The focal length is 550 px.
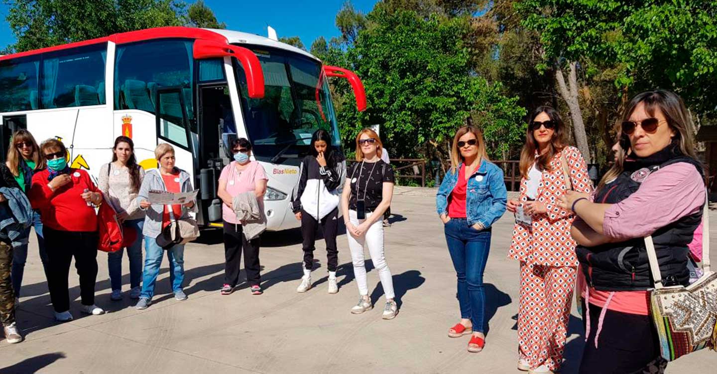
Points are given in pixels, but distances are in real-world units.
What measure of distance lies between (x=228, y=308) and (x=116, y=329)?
44.8 inches

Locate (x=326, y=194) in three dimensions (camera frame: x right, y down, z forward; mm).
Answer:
(-375, 92, 6555)

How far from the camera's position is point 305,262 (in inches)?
260

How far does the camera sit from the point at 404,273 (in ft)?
24.4

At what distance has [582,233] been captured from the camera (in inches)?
102

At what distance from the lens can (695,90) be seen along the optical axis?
46.6 ft

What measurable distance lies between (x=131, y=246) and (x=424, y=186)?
55.4 ft

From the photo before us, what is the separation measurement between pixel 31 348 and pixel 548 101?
29.0 metres

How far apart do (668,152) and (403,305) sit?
12.9 ft

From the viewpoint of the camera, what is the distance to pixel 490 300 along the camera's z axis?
20.3 feet

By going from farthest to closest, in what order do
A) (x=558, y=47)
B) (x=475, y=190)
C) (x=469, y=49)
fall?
(x=469, y=49)
(x=558, y=47)
(x=475, y=190)

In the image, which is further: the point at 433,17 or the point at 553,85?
the point at 553,85

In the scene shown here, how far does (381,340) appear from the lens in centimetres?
491

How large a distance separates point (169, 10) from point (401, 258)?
983 inches

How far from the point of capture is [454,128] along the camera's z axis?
22.2 m

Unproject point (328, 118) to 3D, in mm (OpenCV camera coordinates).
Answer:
(-565, -1284, 10367)

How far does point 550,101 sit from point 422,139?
11196 millimetres

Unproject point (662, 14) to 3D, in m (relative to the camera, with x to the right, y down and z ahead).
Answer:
(6.64, -3.76, 12.08)

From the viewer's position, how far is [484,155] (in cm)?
476

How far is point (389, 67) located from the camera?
2339 cm

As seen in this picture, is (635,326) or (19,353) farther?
(19,353)

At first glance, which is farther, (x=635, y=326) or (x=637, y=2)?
(x=637, y=2)

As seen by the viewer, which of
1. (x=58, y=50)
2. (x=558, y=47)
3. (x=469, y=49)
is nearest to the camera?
(x=58, y=50)
